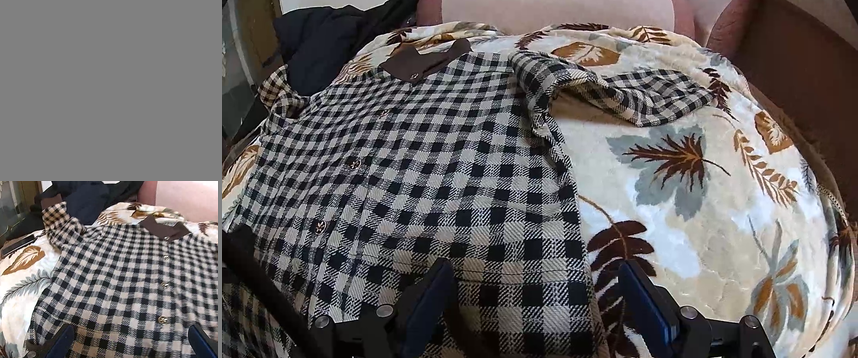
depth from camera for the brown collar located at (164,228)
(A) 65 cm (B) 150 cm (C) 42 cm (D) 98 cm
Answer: (C)
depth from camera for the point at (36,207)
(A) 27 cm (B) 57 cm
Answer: (B)
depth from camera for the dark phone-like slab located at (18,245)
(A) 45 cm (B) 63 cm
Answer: (A)
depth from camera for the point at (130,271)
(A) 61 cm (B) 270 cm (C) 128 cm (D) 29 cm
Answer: (D)
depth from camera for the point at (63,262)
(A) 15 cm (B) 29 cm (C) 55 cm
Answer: (B)
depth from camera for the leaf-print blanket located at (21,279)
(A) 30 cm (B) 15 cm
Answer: (A)
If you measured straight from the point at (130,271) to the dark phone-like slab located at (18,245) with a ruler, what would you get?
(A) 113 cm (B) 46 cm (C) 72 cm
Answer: (B)
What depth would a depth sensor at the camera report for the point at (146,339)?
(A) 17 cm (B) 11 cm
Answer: (A)
